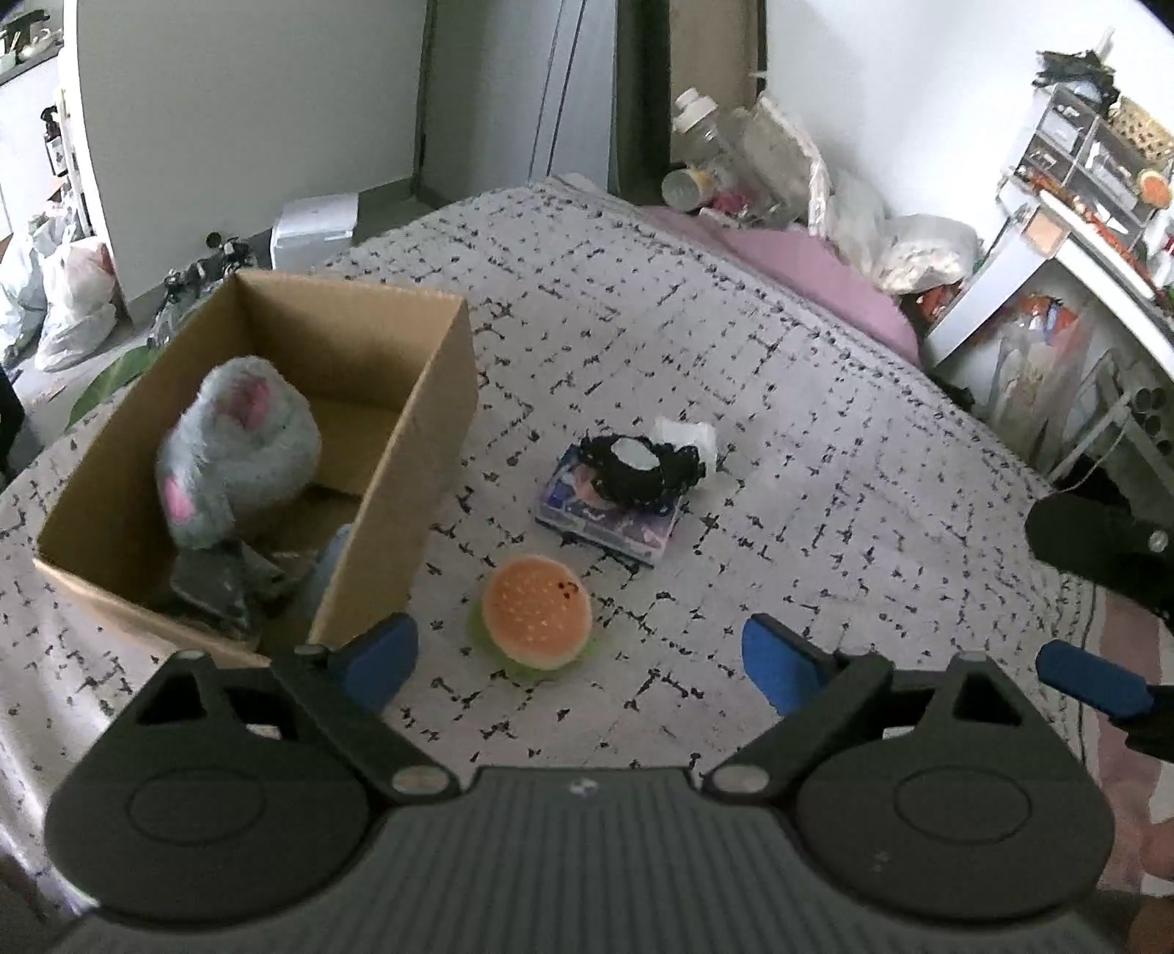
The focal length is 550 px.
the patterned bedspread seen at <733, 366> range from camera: 15.7 in
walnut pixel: not visible
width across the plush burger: 2.1 in
